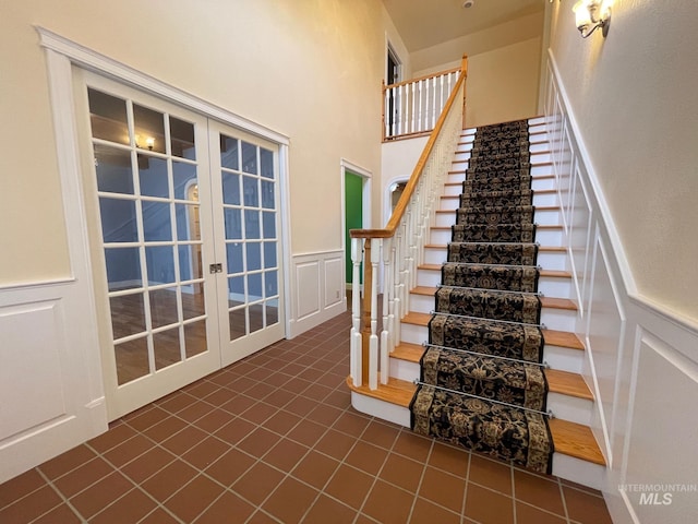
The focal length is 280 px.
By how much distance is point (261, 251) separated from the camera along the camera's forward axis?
9.32 ft

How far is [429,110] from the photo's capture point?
4.91 m

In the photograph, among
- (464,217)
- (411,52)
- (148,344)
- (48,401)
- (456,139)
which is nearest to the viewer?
(48,401)

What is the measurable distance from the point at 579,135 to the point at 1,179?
3465 mm

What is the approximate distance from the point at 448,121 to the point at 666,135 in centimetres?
290

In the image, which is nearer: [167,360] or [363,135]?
[167,360]

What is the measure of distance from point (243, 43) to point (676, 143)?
2948 millimetres

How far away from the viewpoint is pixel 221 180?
95.1 inches

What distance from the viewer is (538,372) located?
1651 millimetres

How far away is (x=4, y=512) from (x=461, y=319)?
8.40ft

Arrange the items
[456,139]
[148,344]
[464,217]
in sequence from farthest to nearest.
[456,139] > [464,217] > [148,344]

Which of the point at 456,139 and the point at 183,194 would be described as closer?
the point at 183,194

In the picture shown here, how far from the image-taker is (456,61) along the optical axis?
6.39 m

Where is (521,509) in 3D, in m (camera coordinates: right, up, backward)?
(0.75, -1.07, -1.21)

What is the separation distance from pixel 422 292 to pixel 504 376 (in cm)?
82

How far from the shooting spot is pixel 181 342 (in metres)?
2.17

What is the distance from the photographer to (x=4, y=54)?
131 cm

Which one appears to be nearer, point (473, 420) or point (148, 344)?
point (473, 420)

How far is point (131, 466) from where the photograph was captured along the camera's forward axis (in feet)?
4.79

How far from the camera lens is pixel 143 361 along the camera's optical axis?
6.52 ft

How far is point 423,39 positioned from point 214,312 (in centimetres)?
707

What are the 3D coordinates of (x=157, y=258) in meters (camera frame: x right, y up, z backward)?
(-1.39, 0.03, -2.04)

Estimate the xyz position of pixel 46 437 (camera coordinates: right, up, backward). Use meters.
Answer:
(-1.62, -0.94, -1.50)
